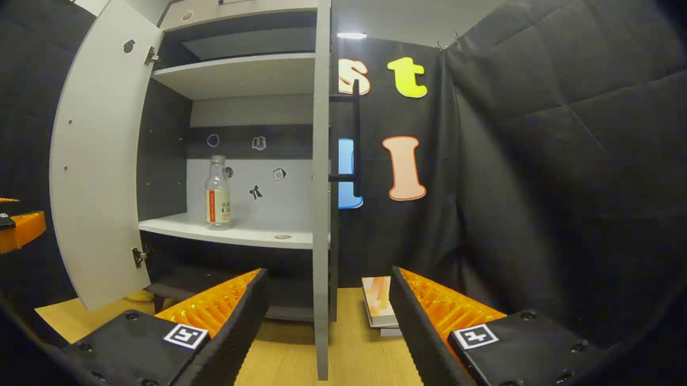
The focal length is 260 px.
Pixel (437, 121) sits 109 cm from the camera.
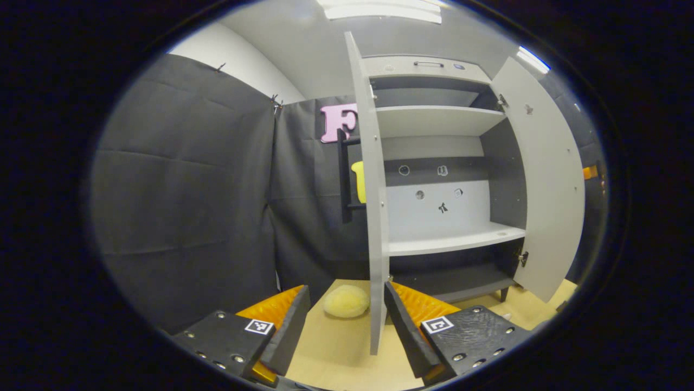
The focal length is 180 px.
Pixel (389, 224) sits 72 cm from the camera.
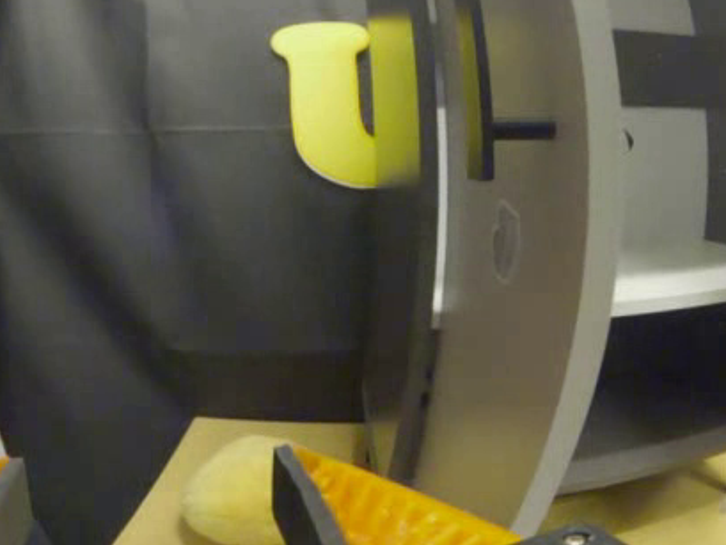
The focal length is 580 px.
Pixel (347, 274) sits 94 cm from the camera.
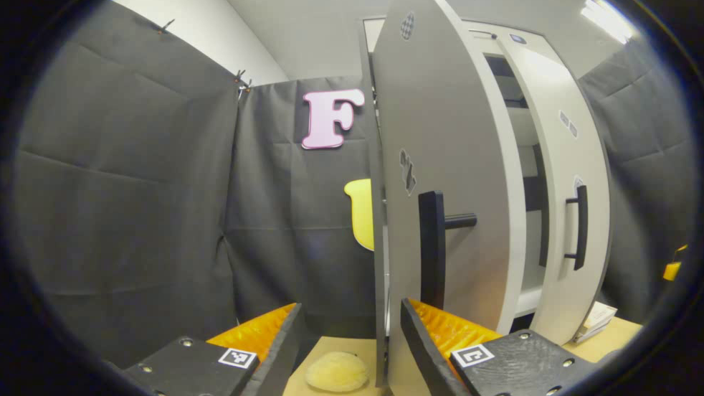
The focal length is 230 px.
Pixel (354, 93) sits 97 cm from the camera.
